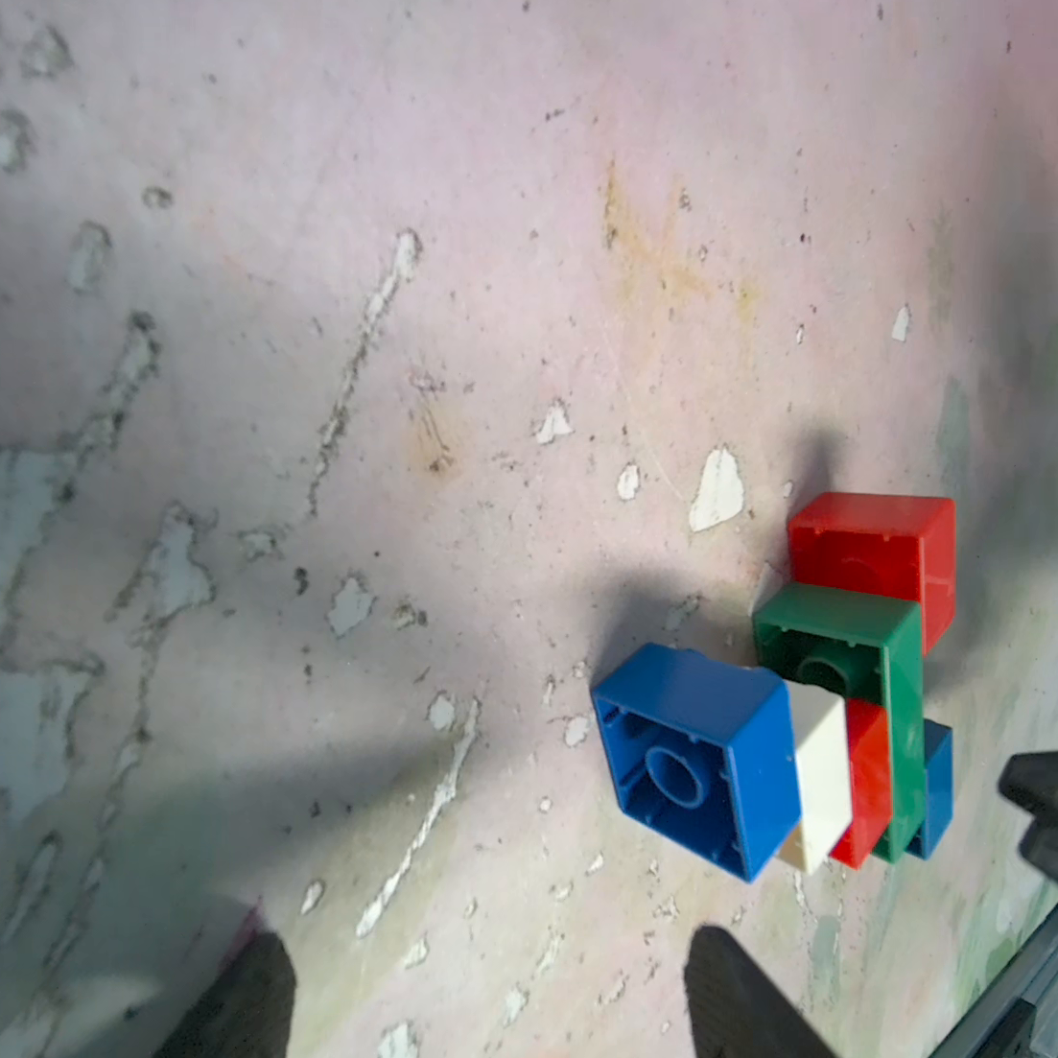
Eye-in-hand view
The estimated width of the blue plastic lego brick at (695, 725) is 4.5 cm.
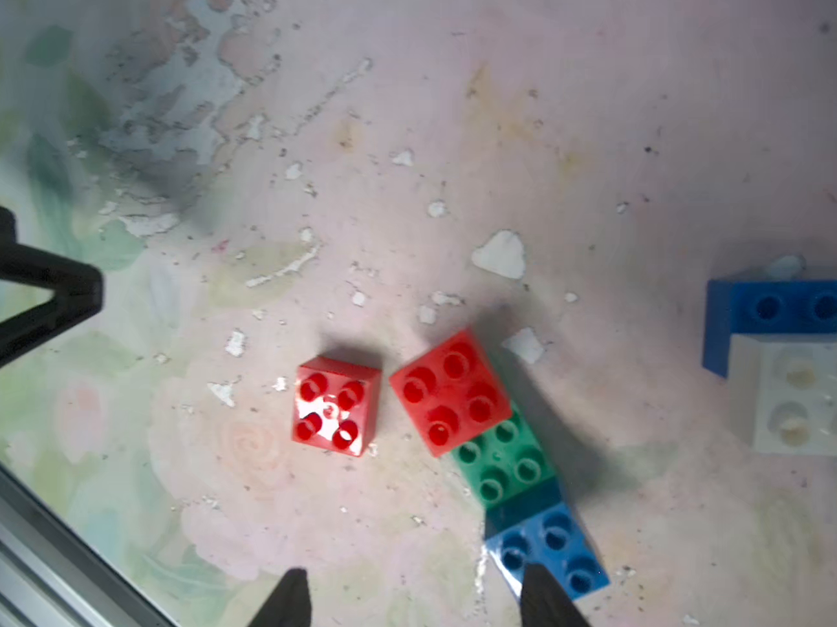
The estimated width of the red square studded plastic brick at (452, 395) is 3.4 cm.
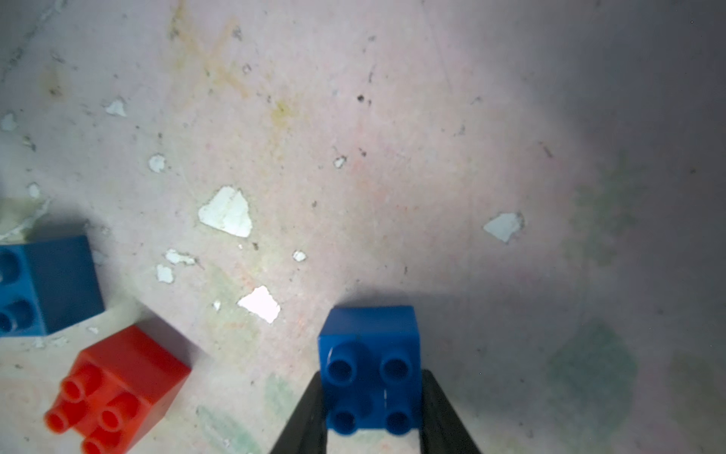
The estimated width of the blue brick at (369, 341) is 3.1 cm.
